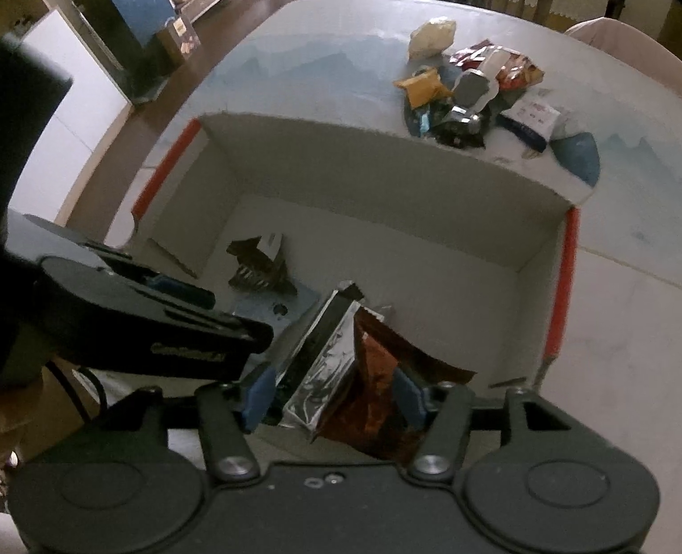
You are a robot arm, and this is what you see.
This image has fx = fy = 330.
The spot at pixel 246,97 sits 382 millimeters from the camera.
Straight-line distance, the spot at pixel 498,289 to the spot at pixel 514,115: 207 millimeters.
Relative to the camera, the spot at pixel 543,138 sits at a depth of 288 millimeters.
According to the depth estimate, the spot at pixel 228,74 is 412 millimeters from the camera.
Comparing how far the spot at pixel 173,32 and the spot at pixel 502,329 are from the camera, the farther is the spot at pixel 173,32.
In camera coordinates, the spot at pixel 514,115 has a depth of 301 millimeters.
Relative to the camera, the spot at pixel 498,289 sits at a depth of 251 millimeters.
